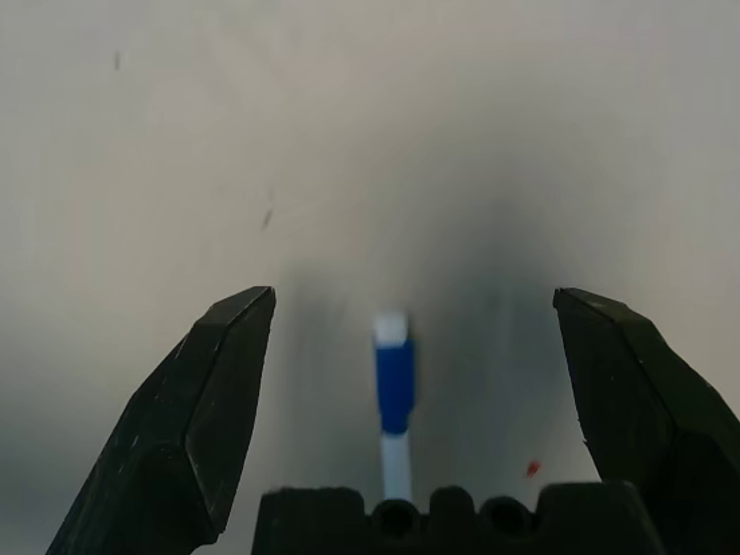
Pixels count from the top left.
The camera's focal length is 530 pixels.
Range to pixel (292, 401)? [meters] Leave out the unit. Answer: 0.172
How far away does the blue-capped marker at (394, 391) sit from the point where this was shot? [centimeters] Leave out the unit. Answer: 17.1
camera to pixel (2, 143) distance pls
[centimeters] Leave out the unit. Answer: 14.1
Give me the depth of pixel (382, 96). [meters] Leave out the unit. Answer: 0.144
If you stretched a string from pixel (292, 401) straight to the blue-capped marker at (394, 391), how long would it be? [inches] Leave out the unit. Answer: 1.3
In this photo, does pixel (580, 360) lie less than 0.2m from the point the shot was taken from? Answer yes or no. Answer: Yes
